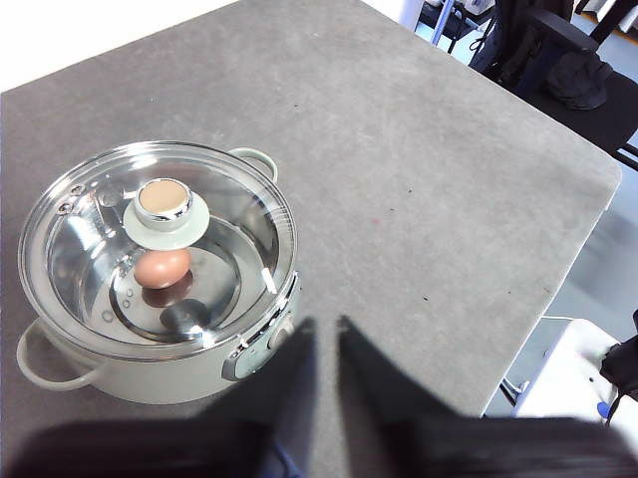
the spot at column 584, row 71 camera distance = 1510 mm.
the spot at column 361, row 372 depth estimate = 94 mm.
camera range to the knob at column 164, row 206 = 375 mm.
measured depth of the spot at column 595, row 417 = 527 mm.
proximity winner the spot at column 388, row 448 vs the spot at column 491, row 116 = The spot at column 388, row 448.
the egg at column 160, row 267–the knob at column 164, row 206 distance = 86 mm.
